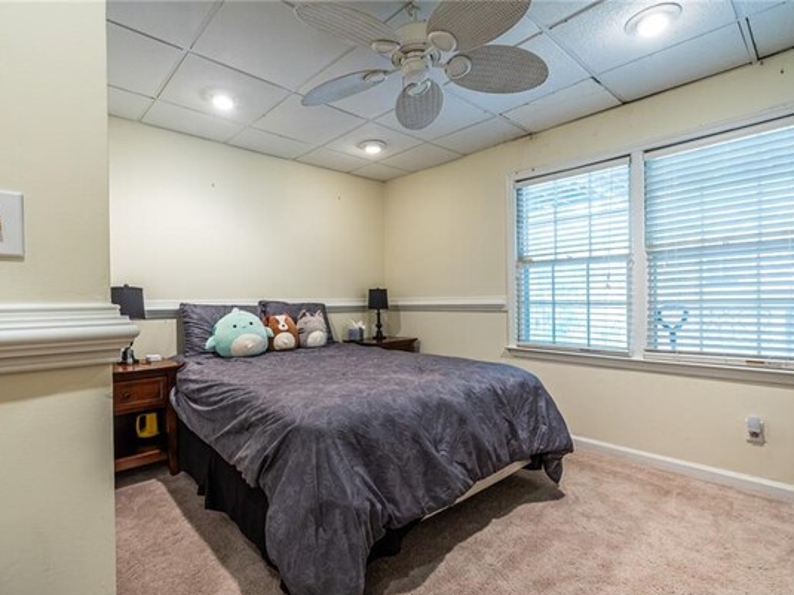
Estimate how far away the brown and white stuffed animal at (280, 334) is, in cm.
329.9
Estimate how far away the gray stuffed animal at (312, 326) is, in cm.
352.0
